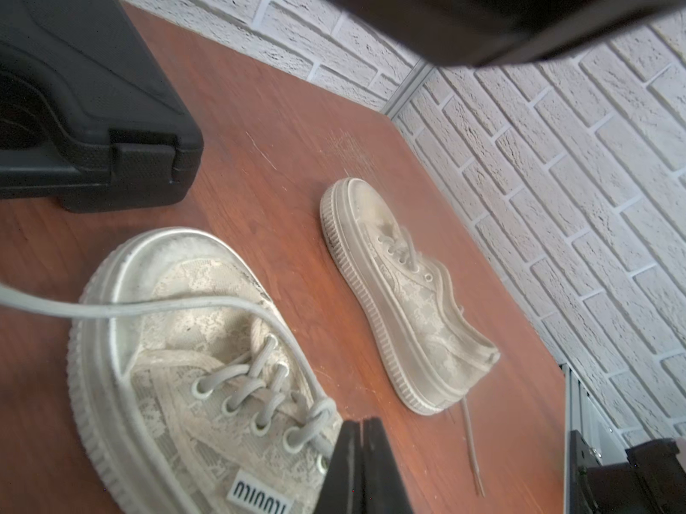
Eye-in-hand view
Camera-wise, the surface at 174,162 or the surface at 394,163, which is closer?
the surface at 174,162
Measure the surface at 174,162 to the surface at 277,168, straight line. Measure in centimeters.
15.3 centimeters
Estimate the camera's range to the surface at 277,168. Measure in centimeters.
33.5 centimeters
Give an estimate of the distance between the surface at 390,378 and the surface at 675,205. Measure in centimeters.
61.4 centimeters
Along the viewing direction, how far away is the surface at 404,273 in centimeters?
27.3 centimeters
